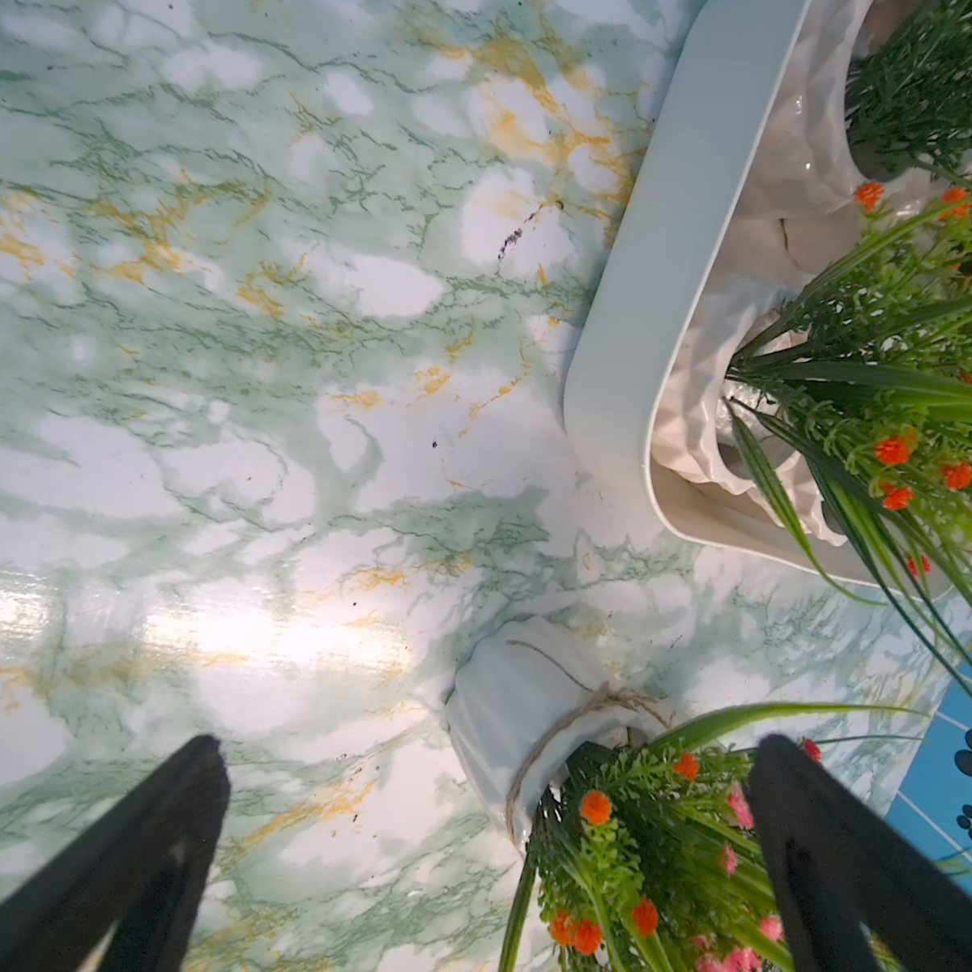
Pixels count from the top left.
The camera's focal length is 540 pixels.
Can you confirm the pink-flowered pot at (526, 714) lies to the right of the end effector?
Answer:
Yes
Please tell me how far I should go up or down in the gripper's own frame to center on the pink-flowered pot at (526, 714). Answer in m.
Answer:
Move the gripper 0.129 metres down.
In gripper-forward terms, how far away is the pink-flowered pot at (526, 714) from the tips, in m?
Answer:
I'd say 0.116 metres.
